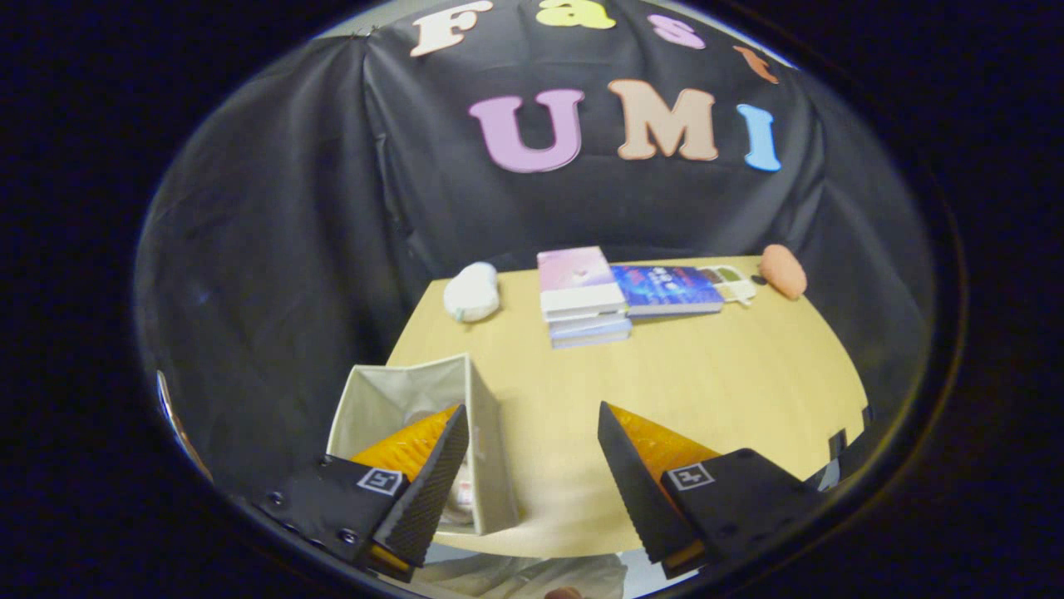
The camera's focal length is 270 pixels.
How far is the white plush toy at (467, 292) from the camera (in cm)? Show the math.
Physical size ≈ 12.5 cm
Endpoints: (443, 295), (497, 289)
Size in pixels = √((497 − 443)² + (295 − 289)²) = 54 px
Depth = focal length × physical size / size in pixels = 270 × 12.5 / 54 = 62.5 cm
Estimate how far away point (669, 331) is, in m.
0.536
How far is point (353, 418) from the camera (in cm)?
29.3
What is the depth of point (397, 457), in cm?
8.4
